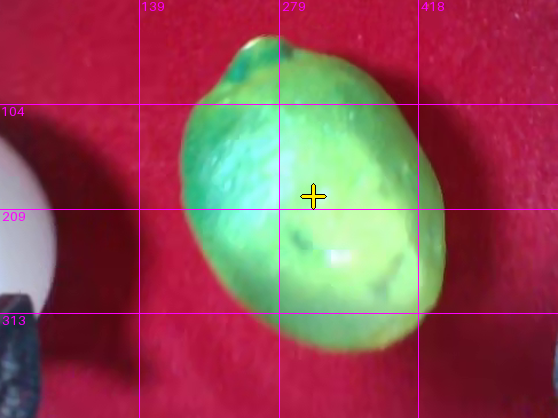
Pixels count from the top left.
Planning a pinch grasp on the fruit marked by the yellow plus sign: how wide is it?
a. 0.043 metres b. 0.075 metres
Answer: b. 0.075 metres
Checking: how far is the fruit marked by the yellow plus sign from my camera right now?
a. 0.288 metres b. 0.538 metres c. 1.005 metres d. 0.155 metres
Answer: d. 0.155 metres
